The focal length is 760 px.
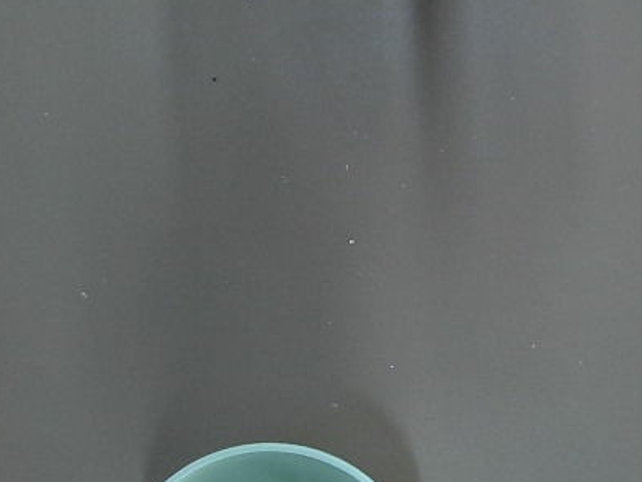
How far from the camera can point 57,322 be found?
389 millimetres

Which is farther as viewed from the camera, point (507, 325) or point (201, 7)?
point (201, 7)

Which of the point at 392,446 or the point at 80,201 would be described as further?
the point at 80,201

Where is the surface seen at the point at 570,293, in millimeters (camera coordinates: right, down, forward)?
(121, 25, 356)

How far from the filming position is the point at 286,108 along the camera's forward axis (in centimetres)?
38.1

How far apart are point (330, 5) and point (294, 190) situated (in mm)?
92

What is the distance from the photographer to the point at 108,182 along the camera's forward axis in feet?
1.28

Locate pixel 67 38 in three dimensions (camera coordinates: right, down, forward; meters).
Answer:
(-0.124, -0.100, 0.398)

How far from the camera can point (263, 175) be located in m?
0.38

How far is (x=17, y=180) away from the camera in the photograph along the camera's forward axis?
0.40m

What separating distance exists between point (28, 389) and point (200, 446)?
9.0 cm

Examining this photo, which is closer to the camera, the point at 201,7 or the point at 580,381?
the point at 580,381

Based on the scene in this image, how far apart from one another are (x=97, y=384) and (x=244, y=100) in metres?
0.16

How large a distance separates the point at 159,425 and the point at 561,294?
20.9 cm

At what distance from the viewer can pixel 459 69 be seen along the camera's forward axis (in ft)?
1.22

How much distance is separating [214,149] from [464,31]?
5.33 inches

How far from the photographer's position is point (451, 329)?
14.29 inches

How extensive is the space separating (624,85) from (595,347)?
5.03 inches

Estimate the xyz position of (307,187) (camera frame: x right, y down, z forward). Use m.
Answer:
(-0.006, -0.026, 0.377)

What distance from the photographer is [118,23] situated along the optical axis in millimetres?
395

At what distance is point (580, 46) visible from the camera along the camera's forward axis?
363 mm
